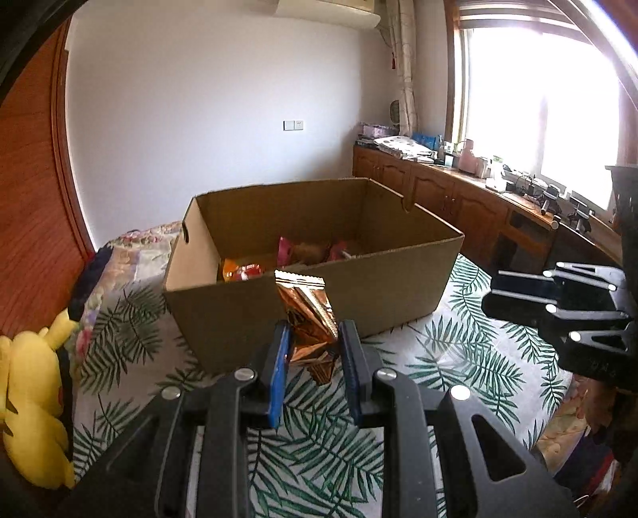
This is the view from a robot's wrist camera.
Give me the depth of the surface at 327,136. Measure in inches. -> 77.7 inches
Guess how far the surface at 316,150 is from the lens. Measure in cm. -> 201.3 centimeters
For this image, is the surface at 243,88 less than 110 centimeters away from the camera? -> no
